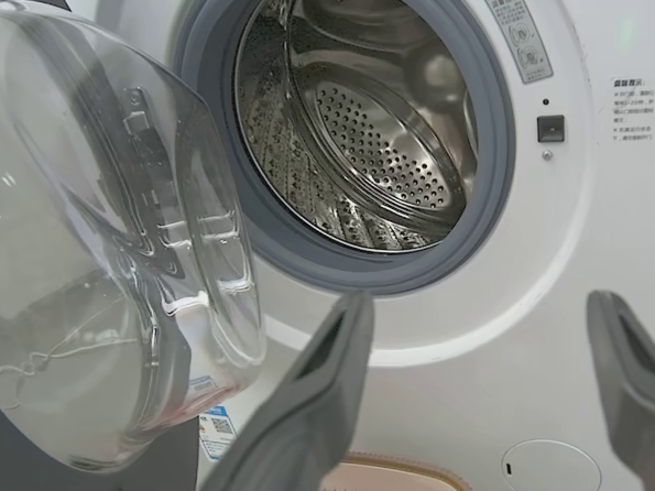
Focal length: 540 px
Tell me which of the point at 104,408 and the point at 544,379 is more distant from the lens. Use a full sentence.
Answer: Between the point at 104,408 and the point at 544,379, the more distant from the lens is the point at 544,379.
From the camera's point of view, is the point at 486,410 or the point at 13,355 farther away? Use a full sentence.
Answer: In terms of distance to the camera, between the point at 13,355 and the point at 486,410 the larger belongs to the point at 486,410.
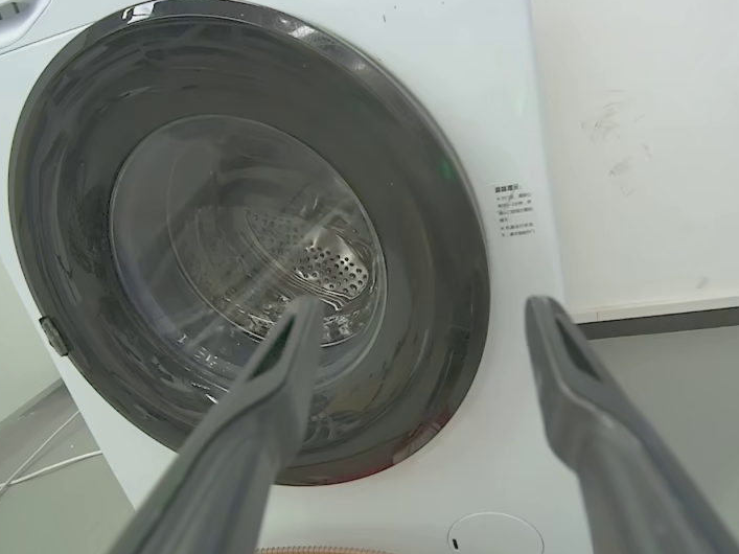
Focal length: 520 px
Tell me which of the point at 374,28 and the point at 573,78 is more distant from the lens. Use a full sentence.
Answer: Between the point at 374,28 and the point at 573,78, the more distant from the lens is the point at 573,78.
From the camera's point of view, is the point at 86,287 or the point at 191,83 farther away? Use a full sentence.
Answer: In terms of distance to the camera, between the point at 191,83 and the point at 86,287 the larger belongs to the point at 86,287.
